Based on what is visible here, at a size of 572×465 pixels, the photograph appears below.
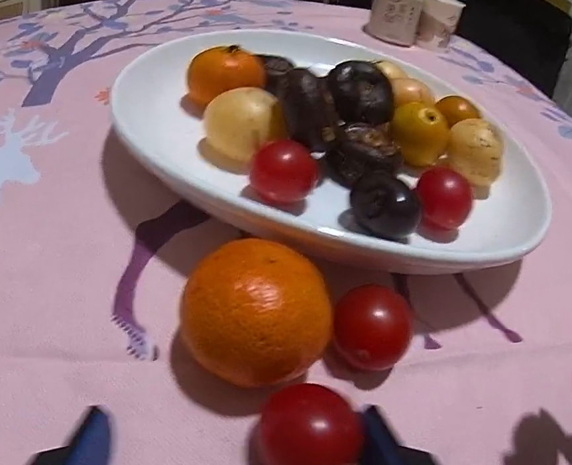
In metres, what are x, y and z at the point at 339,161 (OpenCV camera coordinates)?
(0.026, -0.035, 0.199)

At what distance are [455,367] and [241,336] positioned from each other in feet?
0.309

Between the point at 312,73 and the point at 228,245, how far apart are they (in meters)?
0.101

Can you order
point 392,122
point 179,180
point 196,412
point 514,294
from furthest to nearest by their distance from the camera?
1. point 392,122
2. point 514,294
3. point 179,180
4. point 196,412

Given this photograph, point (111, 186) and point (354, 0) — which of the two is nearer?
point (111, 186)

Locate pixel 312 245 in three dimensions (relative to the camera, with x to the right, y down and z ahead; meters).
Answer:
(0.009, 0.004, 0.136)

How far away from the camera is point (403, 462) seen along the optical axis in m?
0.083

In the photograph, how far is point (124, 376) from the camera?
0.121 meters

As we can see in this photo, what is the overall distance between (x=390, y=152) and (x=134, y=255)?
131mm

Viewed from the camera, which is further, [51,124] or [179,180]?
[51,124]

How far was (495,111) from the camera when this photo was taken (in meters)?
0.390

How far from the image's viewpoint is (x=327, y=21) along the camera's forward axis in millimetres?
519

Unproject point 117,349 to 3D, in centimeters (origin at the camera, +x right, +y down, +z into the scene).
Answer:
(-5.8, 3.9, 12.7)

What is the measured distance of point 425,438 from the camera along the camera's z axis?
0.124 m

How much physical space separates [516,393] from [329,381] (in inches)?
3.40

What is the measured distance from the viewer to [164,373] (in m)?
0.124

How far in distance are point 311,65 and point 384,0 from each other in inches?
10.27

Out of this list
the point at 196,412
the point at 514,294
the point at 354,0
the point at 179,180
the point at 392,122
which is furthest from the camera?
the point at 354,0

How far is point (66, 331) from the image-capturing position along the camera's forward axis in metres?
0.127

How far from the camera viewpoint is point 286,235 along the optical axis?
13.7 cm

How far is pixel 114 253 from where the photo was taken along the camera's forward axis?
15.8 cm

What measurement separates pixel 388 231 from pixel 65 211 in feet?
0.476
